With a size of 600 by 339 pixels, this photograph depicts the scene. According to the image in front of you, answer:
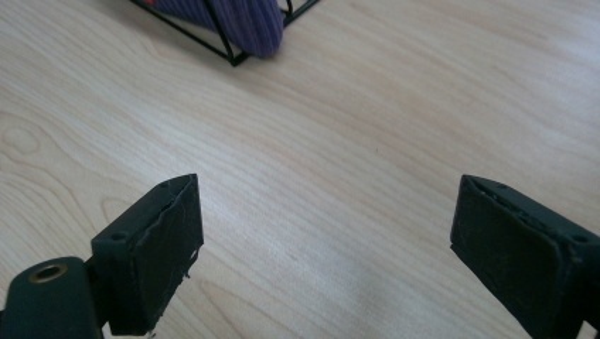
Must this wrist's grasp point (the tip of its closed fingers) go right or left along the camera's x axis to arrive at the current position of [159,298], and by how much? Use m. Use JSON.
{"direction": "left", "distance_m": 0.040}

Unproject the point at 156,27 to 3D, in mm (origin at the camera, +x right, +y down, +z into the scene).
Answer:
(-103, -102, 220)

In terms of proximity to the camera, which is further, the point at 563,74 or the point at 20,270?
the point at 563,74

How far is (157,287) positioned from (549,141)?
0.22 metres

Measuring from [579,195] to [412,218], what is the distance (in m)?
0.10

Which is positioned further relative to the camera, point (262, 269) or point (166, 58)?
point (166, 58)

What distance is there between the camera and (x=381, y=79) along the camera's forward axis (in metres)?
0.20

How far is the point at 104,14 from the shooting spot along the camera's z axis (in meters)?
0.23

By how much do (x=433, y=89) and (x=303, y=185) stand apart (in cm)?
11.3

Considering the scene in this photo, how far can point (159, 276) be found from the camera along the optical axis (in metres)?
0.07

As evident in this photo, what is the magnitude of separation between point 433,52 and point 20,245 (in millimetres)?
267

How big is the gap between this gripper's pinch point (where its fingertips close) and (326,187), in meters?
0.05

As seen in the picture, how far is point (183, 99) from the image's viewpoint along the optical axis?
0.19 metres

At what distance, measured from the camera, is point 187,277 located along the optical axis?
139mm

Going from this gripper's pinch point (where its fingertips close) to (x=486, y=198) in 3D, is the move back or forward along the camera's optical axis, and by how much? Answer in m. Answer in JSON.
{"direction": "back", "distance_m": 0.034}

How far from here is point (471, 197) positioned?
84mm

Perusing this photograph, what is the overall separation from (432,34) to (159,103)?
200mm

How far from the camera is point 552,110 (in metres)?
0.20

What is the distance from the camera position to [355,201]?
0.16 metres

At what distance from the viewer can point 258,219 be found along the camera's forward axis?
0.503 feet

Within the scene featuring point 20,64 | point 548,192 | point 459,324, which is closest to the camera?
point 459,324

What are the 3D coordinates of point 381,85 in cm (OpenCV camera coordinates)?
(5.4, -5.5, 20.2)

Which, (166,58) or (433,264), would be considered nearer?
(433,264)

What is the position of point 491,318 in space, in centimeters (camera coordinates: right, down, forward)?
(8.5, 6.7, 13.6)

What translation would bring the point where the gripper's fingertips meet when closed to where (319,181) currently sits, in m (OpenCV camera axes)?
(0.002, 0.000, 0.053)

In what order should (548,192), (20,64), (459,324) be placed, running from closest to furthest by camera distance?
(459,324), (548,192), (20,64)
